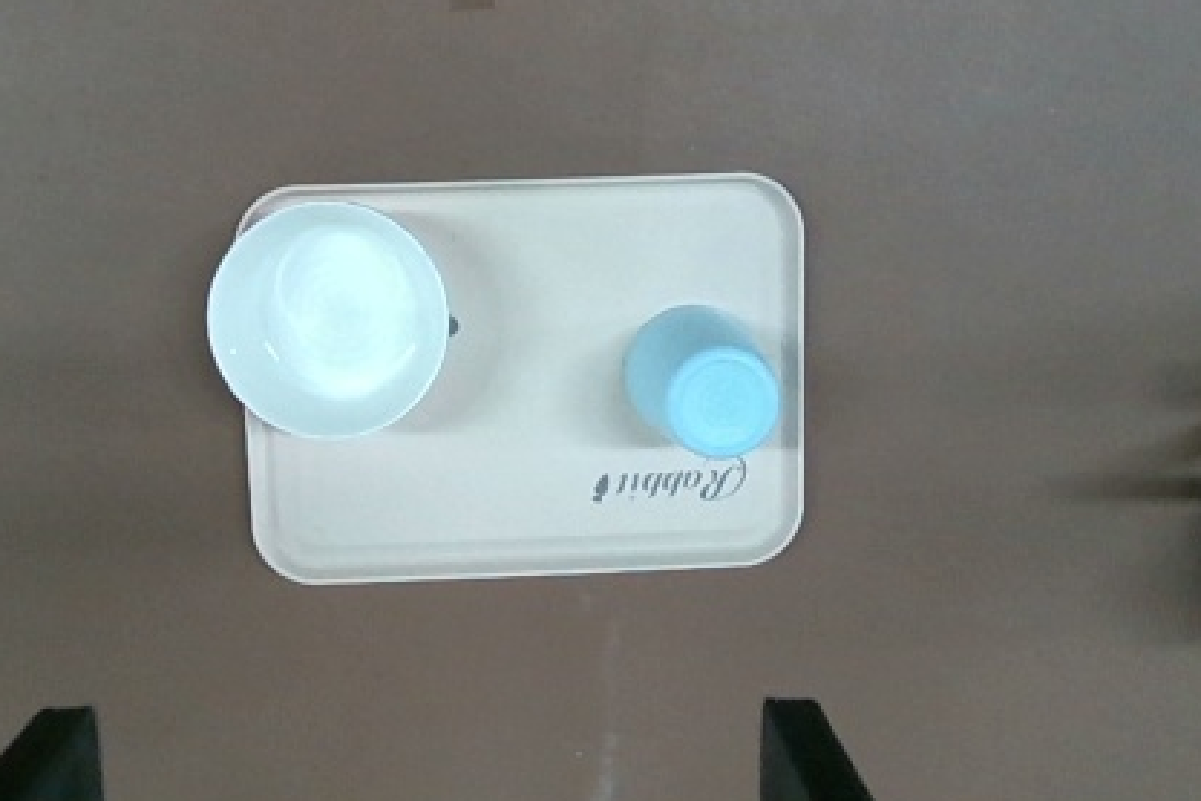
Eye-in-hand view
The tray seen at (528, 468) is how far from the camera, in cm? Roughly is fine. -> around 62 cm
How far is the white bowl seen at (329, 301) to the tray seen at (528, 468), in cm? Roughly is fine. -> around 14 cm
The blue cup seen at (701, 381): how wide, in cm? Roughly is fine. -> around 6 cm
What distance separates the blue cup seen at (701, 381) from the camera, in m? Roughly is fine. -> around 0.53 m
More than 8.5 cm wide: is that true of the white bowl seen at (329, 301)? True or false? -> true
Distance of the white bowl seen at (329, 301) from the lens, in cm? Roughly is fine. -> around 58 cm
